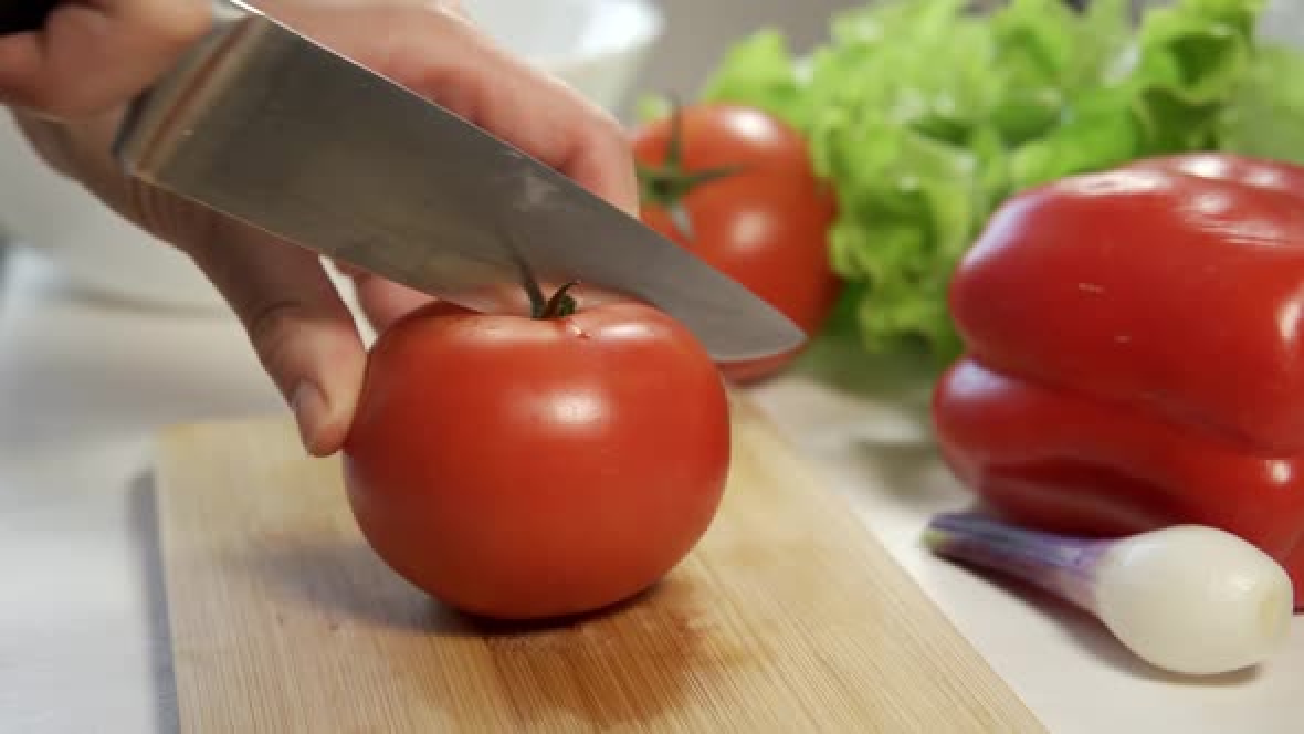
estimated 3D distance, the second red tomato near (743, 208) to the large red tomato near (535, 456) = 19 cm
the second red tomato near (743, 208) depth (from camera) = 71 cm
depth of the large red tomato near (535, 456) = 54 cm
